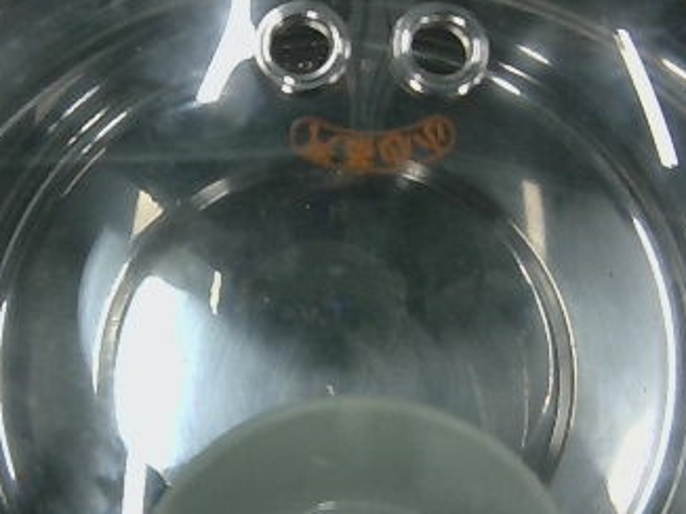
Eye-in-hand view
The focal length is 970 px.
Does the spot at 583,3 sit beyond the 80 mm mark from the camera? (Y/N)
Y.
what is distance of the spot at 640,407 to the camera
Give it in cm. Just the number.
25.9
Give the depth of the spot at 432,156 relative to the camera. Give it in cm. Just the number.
25.1
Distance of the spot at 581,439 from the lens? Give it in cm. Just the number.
26.7
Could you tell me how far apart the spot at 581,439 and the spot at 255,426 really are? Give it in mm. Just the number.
137
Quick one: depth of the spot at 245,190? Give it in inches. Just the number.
9.9
